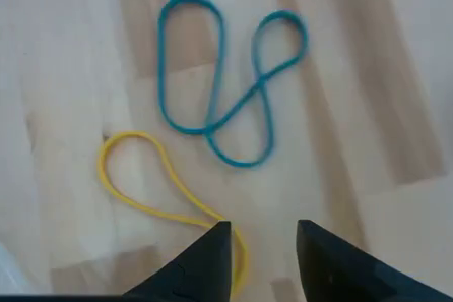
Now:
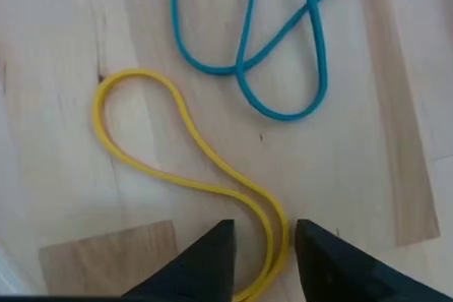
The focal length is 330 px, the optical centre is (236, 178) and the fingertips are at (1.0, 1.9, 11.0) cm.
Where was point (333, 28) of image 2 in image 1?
[278, 101]
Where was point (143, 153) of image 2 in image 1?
[136, 194]
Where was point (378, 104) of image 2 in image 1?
[312, 154]
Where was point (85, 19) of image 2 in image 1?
[97, 99]
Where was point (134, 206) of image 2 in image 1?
[127, 236]
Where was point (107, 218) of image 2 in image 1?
[105, 245]
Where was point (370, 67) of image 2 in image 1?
[305, 128]
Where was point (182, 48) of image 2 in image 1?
[166, 116]
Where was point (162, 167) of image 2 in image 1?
[149, 204]
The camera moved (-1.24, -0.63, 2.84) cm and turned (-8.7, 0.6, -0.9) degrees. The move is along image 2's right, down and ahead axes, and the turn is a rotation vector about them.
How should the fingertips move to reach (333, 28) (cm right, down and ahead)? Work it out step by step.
Same point in image 1: (278, 101)
Lens distortion: small
Corrected for the turn = (278, 101) rotated by (8.7, -0.6, 0.9) degrees = (278, 47)
Parallax in x = 278 - 333 = -55 px
Pixels from centre = 278 - 236 = 42 px
Depth = (focal length * move right - pixels from centre * move ahead) / parallax = (330 * (-1.24) - 42 * 2.84) / (-55) = (-409.2 - 119.28) / (-55) = -528.48 / (-55) = 9.6 cm
Right of the camera = (x - centre x) * depth / focal length = (333 - 236) * 9.6 / 330 = 2.8 cm
Down from the camera = (y - centre y) * depth / focal length = (28 - 178) * 9.6 / 330 = -4.4 cm
From the fingertips = (right, down, depth) - fingertips = (2.8, -4.4, 9.6) - (1.0, 1.9, 11.0) = (1.8, -6.3, -1.4) cm
If I closed now, would that point be between the fingertips? no
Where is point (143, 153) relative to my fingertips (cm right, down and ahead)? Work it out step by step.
Same point in image 1: (136, 194)
Lens distortion: small, but the point shifts too little to triangulate reliably
Depth ~ 9.6 cm
Right of the camera = (x - centre x) * depth / focal length = (143 - 236) * 9.6 / 330 = -2.7 cm
Down from the camera = (y - centre y) * depth / focal length = (153 - 178) * 9.6 / 330 = -0.7 cm
From the fingertips = (right, down, depth) - fingertips = (-2.7, -0.7, 9.6) - (1.0, 1.9, 11.0) = (-3.7, -2.6, -1.4) cm
If I closed now, would that point be between the fingertips? no
